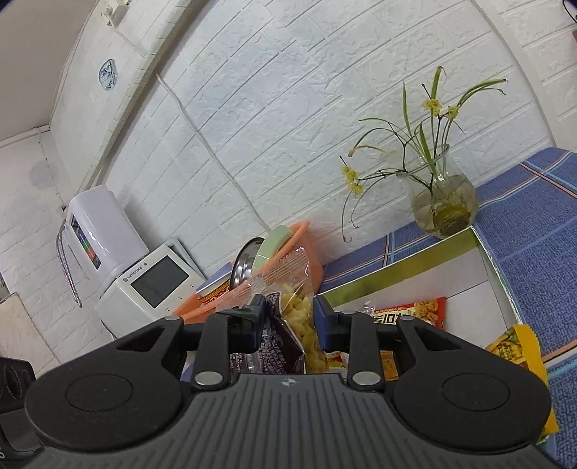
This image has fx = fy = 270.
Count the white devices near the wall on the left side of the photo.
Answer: There are two white devices.
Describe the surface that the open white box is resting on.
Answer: A blue tiled surface
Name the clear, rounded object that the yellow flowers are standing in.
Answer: A glass vase
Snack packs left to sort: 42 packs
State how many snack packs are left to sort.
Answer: There are 42 packs left to sort.
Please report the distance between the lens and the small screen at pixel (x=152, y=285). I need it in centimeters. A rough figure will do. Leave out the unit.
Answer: 65
